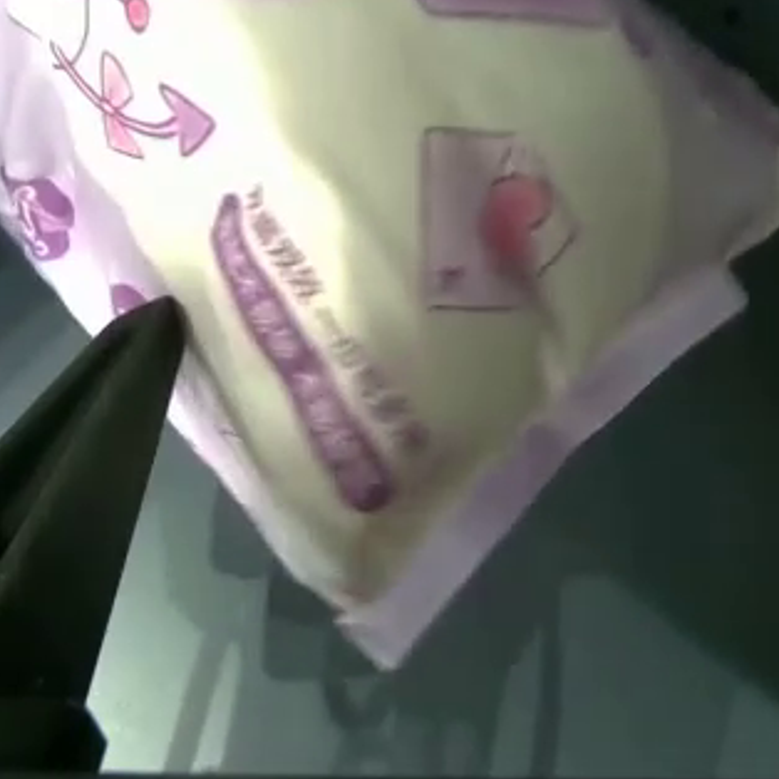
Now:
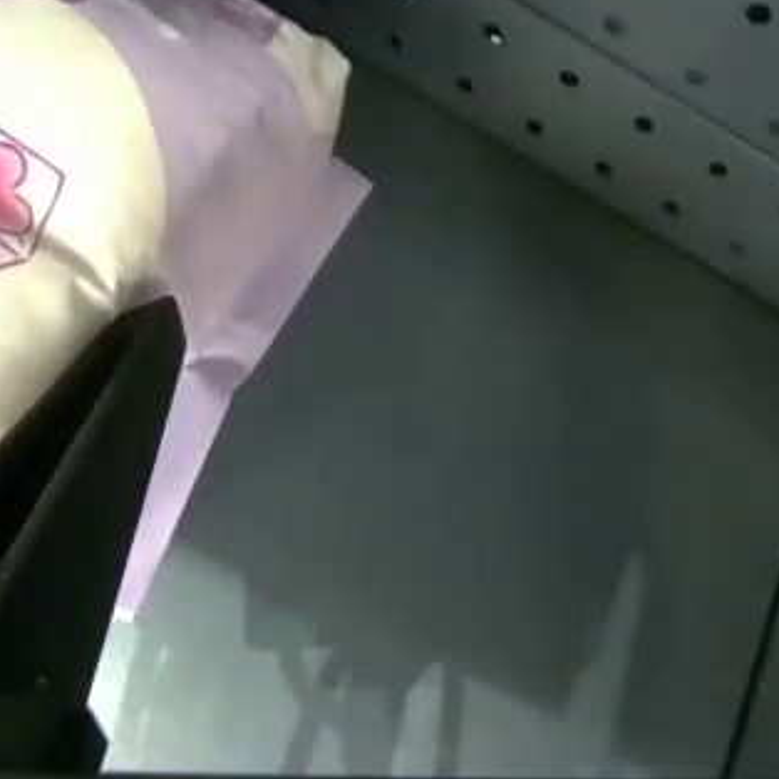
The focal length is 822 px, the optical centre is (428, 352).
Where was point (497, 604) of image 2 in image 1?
[775, 595]
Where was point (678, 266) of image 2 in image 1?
out of view
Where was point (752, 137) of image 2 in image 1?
out of view
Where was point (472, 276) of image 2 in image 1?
[776, 255]
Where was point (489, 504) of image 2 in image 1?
[774, 492]
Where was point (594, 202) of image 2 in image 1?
out of view
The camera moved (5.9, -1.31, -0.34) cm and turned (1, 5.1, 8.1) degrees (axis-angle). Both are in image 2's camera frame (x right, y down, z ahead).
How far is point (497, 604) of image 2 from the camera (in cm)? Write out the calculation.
In image 1: (775, 595)
Lens distortion: small
With the camera's turn undone = (775, 595) rotated by (-1, -5.1, -8.1) degrees = (724, 557)
Disparity in x = 724 - 497 = 227 px
Pixels from centre = 724 - 428 = 296 px
Depth = (focal length * move right - pixels from centre * move ahead) / disparity = (822 * 5.9 - 296 * (-0.34)) / 227 = (4849.8 - (-100.64)) / 227 = 4950.44 / 227 = 21.8 cm
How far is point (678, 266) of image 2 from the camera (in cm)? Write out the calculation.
In image 1: out of view, so can't triangulate
Depth: about 25.8 cm
